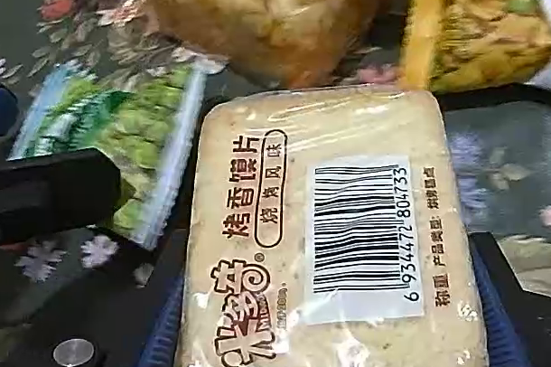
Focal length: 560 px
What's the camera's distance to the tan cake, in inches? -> 3.4
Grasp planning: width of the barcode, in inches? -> 0.8
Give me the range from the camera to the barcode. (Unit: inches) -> 4.0
